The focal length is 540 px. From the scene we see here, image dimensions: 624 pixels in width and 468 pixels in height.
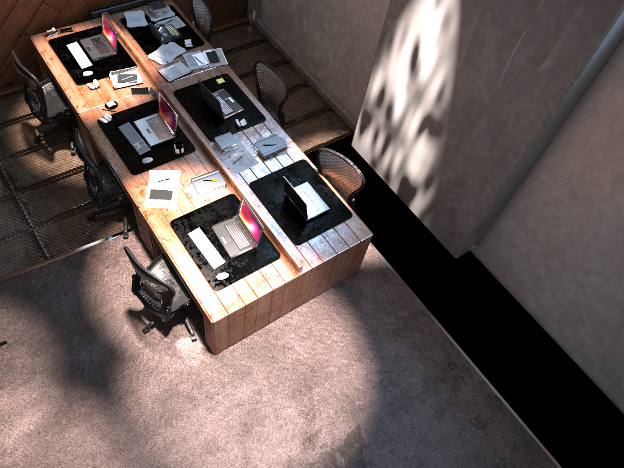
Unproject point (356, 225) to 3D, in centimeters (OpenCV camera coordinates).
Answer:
(42, -8, 518)

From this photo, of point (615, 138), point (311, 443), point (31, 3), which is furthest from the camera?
point (31, 3)

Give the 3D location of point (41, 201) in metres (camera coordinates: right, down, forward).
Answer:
(-2.88, -0.35, 5.75)

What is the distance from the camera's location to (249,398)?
4865mm

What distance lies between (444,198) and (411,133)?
2.50ft

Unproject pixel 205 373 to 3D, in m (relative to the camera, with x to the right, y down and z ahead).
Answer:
(-0.98, 1.28, 4.94)

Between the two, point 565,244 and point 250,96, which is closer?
point 565,244

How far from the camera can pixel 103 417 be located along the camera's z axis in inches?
182

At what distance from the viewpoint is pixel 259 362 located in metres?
5.06

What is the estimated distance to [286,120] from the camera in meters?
6.89

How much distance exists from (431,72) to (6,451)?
4868mm

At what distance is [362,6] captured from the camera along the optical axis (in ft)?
19.2

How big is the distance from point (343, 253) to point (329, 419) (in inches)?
59.3

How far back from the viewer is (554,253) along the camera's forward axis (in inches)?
202

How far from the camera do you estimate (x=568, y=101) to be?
4102mm

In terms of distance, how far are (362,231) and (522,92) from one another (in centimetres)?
184

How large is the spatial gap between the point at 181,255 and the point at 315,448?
206 cm

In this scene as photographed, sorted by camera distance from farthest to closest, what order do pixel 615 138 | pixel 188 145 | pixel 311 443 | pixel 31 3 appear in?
pixel 31 3 > pixel 188 145 > pixel 311 443 > pixel 615 138

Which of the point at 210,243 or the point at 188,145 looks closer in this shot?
the point at 210,243

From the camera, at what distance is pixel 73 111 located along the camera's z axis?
20.0 ft

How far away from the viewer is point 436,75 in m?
4.94

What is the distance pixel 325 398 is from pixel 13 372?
276cm

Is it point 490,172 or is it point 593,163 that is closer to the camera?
point 593,163
